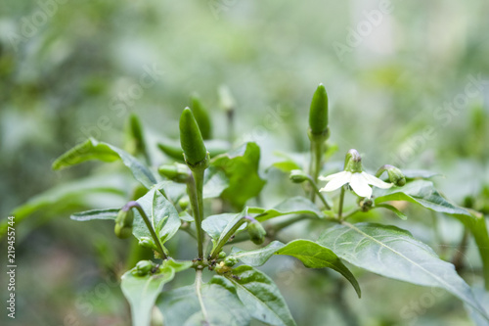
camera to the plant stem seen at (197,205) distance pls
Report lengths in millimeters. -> Roughly 175 mm from the viewpoint.
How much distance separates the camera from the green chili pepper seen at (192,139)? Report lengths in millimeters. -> Roughly 169 mm from the viewpoint.
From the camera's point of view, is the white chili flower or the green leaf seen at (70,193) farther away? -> The green leaf is the more distant one.
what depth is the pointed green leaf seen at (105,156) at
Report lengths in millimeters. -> 196 mm from the camera.
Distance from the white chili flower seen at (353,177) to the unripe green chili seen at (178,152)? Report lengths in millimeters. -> It comes to 67 mm.
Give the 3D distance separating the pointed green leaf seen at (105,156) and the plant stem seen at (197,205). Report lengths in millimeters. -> Just about 37 mm.
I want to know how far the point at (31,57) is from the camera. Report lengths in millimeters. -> 324 mm.
